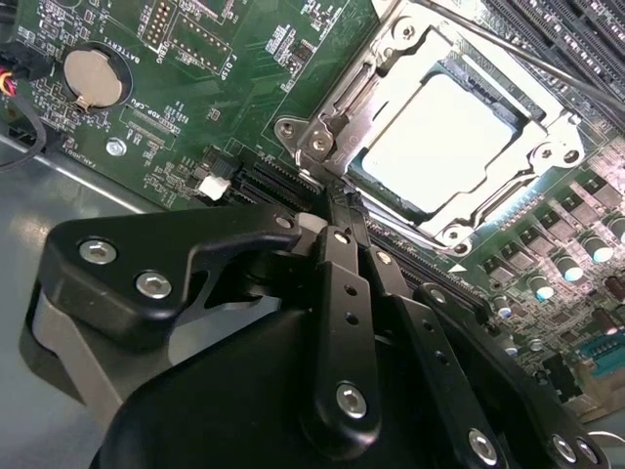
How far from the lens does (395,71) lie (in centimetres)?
12.6

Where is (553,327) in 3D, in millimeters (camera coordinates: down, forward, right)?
(50, 202, 128)

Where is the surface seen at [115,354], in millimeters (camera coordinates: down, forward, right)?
(21, 66, -34)

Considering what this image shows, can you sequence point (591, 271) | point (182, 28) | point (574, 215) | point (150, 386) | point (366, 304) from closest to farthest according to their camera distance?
1. point (150, 386)
2. point (366, 304)
3. point (182, 28)
4. point (574, 215)
5. point (591, 271)

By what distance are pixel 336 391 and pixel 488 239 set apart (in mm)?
134

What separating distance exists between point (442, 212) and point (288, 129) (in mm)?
70

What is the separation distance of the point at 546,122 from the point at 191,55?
12.8 cm

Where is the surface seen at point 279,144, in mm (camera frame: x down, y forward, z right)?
(-34, 151, -12)

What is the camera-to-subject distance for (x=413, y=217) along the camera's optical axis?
0.162 meters

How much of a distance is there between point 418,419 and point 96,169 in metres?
0.154

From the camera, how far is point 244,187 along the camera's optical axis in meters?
0.155

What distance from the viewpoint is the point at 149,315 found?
66mm

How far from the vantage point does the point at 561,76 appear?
13.0 centimetres

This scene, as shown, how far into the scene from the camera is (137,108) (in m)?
0.146

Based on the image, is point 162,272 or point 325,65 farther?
point 325,65

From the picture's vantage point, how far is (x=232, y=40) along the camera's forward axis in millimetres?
130

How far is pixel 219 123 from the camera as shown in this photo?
14.7 centimetres

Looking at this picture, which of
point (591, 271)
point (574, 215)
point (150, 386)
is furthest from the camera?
point (591, 271)

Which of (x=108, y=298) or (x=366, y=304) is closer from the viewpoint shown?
(x=108, y=298)

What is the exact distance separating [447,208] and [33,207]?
0.163m

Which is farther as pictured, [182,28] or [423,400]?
[182,28]

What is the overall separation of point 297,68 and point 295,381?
10.6 cm

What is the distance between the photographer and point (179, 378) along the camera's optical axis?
6.0cm
